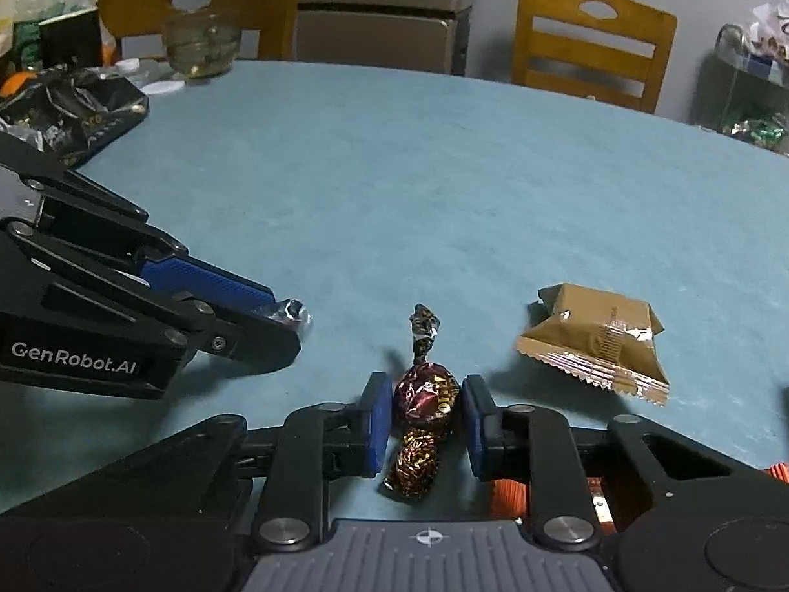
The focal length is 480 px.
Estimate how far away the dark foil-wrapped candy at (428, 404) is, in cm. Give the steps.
Real size ≈ 1.8 cm
Edges: (394, 396), (454, 410)
Apparent size = √((454 − 394)² + (410 − 396)²) = 62 px
Distance from the camera = focal length × real size ÷ apparent size = 480 × 1.8 ÷ 62 = 13.9 cm
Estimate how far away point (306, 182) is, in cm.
32.9
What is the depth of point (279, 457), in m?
0.076
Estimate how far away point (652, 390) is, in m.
0.170
